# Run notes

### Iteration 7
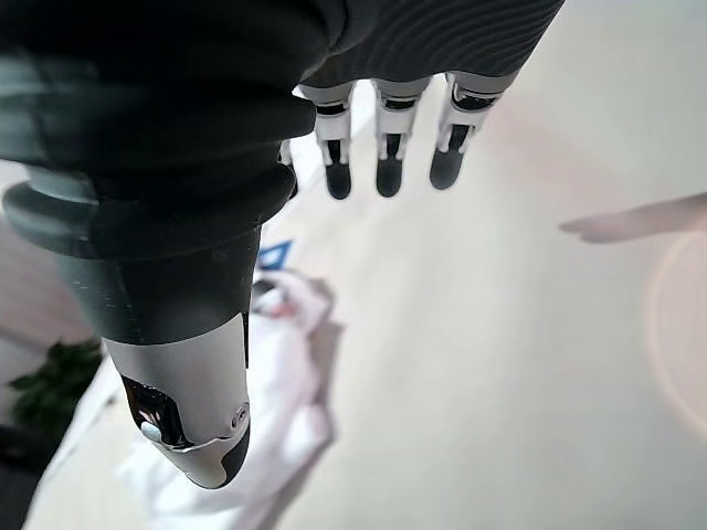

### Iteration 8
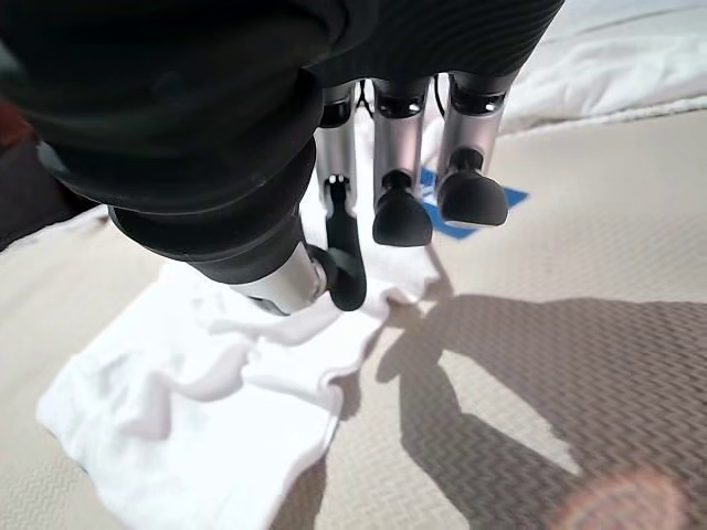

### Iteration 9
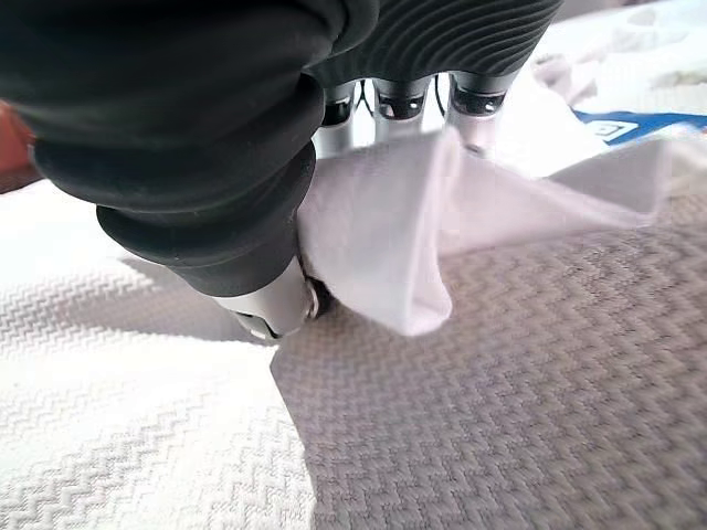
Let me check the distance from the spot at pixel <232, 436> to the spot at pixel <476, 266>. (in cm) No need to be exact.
7cm.
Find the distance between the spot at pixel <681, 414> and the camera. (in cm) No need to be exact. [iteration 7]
17cm.
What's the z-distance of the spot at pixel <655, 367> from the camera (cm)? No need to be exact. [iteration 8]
10cm.
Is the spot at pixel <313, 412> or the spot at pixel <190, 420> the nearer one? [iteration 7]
The spot at pixel <190, 420>.
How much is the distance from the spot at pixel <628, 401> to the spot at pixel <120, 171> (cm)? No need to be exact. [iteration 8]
13cm.
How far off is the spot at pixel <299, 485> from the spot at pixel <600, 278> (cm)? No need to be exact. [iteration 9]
7cm.
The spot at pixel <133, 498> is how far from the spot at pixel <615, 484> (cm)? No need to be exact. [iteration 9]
9cm.
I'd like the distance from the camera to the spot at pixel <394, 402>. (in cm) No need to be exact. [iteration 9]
8cm.
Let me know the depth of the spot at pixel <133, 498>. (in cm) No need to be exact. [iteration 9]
7cm.
